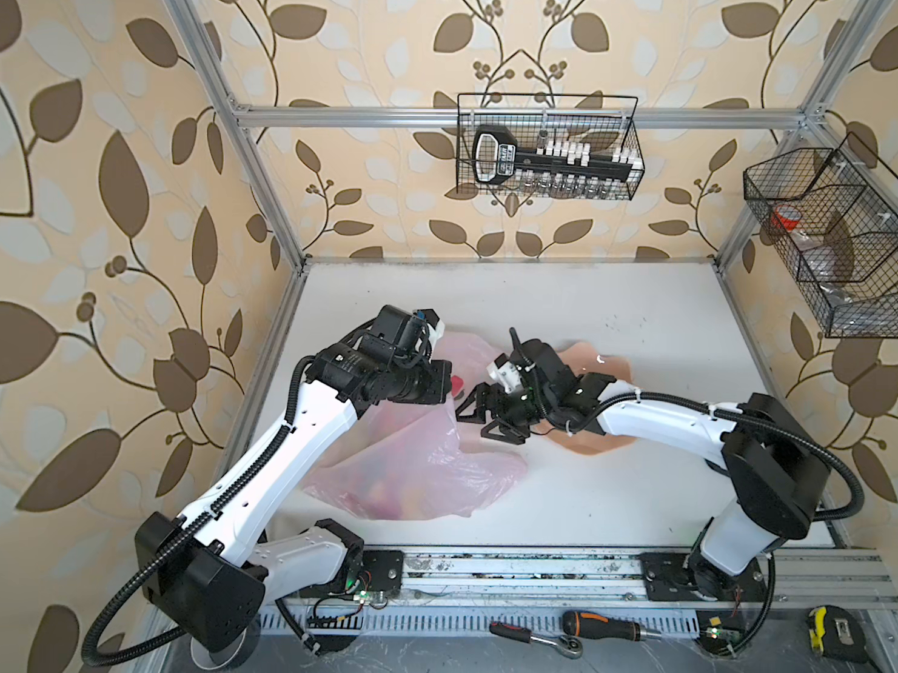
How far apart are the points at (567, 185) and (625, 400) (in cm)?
47.7
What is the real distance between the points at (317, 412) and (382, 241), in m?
0.794
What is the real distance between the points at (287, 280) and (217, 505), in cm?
93.3
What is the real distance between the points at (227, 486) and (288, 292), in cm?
87.8
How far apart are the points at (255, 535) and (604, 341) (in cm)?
83.3
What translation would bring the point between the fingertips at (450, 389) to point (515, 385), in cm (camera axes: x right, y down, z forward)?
11.4, -0.2, 2.2
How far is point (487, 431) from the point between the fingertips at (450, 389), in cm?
12.5
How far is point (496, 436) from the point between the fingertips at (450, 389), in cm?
12.9
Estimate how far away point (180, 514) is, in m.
0.411
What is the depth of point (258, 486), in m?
0.427
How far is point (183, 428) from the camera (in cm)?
81.7
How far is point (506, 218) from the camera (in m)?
1.156
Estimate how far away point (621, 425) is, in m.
0.587
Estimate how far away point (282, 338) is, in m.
1.098
